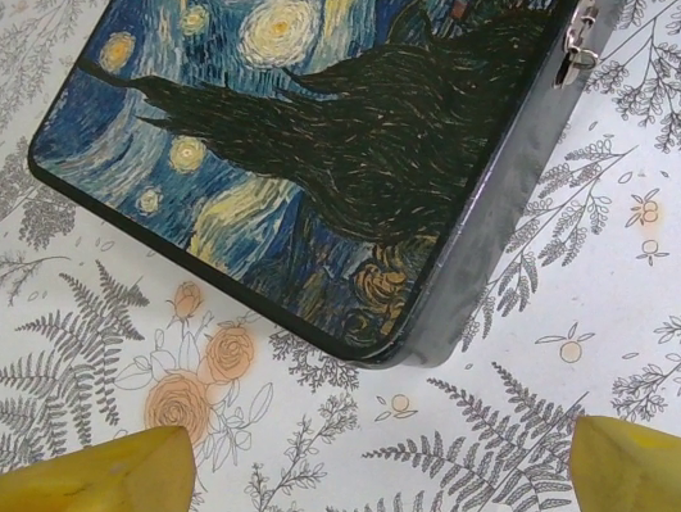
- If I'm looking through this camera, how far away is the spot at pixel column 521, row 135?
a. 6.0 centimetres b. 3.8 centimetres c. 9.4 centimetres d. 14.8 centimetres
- d.
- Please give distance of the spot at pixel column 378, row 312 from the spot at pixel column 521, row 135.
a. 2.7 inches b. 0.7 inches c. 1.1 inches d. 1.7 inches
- a.
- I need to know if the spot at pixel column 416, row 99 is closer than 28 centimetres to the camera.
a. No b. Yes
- b.
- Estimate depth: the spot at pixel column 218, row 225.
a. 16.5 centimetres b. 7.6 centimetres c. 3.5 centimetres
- a.
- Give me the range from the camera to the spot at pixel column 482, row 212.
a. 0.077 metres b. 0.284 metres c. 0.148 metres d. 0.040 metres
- c.
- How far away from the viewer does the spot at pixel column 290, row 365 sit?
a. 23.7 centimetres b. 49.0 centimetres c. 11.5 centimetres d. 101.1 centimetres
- a.
